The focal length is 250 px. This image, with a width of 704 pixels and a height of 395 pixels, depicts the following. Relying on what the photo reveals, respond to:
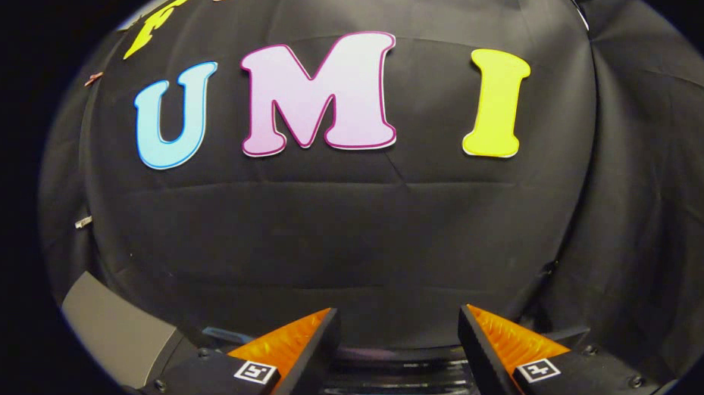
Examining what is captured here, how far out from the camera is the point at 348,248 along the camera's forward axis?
0.599m

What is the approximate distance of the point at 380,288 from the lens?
629mm

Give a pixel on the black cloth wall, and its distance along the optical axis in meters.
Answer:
[365, 236], 0.587 meters

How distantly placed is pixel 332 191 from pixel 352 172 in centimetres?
6.6

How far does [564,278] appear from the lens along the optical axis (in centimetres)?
52.5

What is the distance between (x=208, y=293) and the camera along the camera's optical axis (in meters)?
0.687

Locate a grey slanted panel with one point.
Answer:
[115,329]

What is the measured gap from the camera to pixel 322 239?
0.597 metres

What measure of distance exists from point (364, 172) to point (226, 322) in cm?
79.6

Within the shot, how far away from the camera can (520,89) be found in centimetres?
44.3

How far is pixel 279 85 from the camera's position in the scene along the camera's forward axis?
49.1 cm

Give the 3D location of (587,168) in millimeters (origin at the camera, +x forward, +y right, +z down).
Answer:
(477, 674, -121)

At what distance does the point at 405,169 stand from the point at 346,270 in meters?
0.326

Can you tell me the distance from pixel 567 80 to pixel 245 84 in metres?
0.829

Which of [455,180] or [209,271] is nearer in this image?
[455,180]

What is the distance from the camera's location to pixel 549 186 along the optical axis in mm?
511

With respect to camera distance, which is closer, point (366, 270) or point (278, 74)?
point (278, 74)

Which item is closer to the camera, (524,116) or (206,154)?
(524,116)

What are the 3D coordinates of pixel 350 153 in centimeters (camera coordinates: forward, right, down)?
(53.2, -0.6, -10.8)
